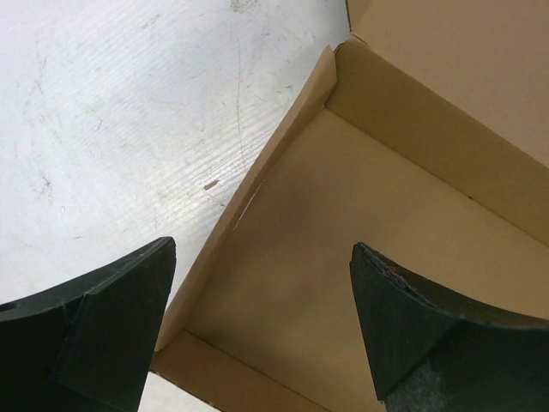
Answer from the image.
The camera sees pixel (163, 295) at a depth of 13.6 centimeters.
The camera sees the paper box at pixel (343, 257) at a depth of 24.7 centimeters.
The camera sees pixel (182, 241) at a depth of 25.4 centimeters.
The camera sees pixel (101, 101) at a depth of 24.3 centimeters.
The camera sees pixel (166, 51) at a depth of 23.9 centimeters.
The camera sees pixel (39, 336) at a depth of 6.5 centimeters.
The distance from the camera to pixel (78, 300) is 8.0 centimeters.
